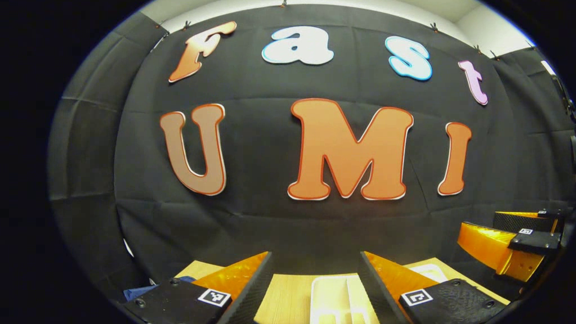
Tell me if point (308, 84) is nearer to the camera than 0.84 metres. yes
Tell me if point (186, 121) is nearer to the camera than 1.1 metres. yes
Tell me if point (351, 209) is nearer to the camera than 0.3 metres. no
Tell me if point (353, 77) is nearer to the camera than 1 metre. yes
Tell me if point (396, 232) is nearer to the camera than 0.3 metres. no
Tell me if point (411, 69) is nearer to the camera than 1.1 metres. yes
